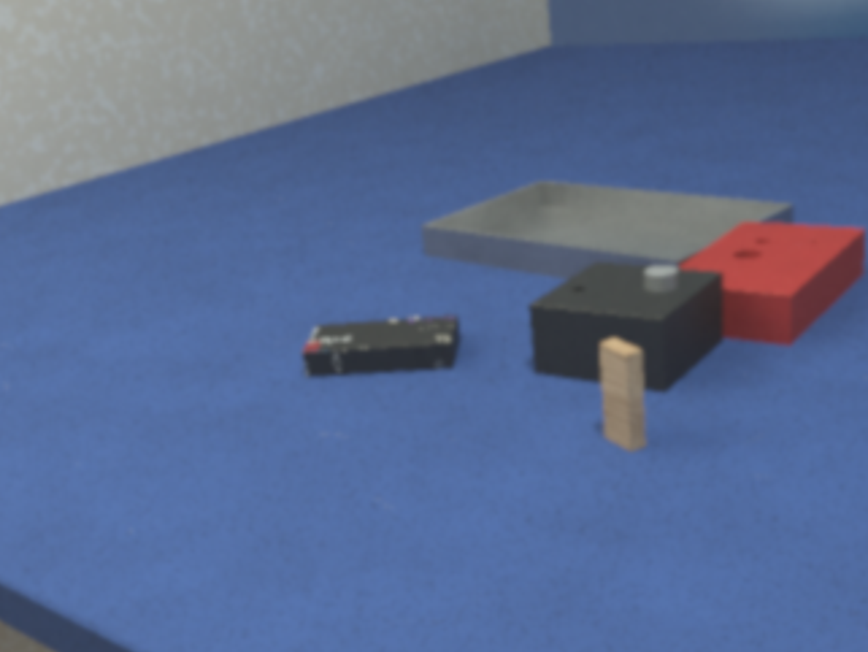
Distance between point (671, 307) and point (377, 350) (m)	0.182
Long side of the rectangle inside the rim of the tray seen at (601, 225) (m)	0.234
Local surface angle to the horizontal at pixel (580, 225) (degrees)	0
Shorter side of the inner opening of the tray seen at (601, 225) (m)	0.144
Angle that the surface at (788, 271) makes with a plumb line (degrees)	89
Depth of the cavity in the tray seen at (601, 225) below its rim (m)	0.021
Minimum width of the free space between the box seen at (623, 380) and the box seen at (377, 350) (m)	0.141
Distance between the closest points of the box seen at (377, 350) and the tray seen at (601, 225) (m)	0.132
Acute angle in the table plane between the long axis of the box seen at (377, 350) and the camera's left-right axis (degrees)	6
